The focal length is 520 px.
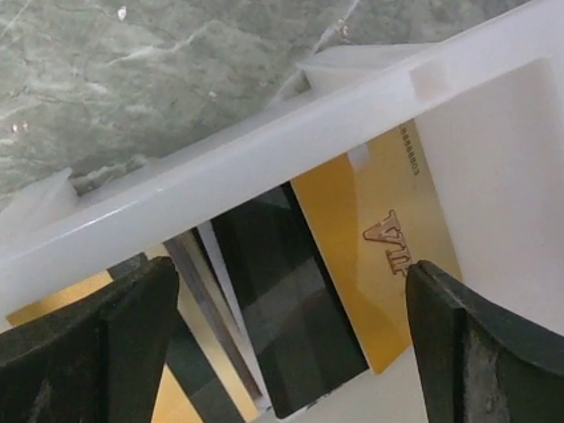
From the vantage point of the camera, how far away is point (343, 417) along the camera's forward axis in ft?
0.70

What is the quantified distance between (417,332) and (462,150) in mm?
55

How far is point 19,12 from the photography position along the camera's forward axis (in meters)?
0.15

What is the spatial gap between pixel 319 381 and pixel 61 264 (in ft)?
0.36

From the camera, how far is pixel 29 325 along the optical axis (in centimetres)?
9.7

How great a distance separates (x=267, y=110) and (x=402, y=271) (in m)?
0.07

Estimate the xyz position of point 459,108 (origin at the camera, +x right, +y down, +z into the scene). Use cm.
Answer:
(5.0, -2.9, 14.2)

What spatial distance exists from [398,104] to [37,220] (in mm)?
83

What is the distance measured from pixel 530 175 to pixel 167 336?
0.10m

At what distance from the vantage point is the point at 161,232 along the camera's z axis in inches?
3.70

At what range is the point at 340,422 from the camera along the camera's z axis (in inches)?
8.44

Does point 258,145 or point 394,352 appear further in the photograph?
point 394,352

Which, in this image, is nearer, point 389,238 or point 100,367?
point 100,367

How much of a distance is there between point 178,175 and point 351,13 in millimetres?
103

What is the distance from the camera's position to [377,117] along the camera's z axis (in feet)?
0.32

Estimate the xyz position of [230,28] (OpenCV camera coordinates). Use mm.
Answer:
(-16, -57, 161)

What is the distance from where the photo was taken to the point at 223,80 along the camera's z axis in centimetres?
16.5

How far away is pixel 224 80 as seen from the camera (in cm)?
16.5

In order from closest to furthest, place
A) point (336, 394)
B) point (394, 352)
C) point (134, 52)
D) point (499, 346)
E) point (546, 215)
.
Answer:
point (499, 346) → point (546, 215) → point (134, 52) → point (394, 352) → point (336, 394)

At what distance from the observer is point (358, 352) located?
0.18m

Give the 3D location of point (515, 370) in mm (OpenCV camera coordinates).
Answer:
(31, 21, 68)

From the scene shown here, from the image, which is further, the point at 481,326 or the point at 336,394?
the point at 336,394

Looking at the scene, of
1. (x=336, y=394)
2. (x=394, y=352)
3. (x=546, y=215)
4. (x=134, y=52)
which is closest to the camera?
(x=546, y=215)
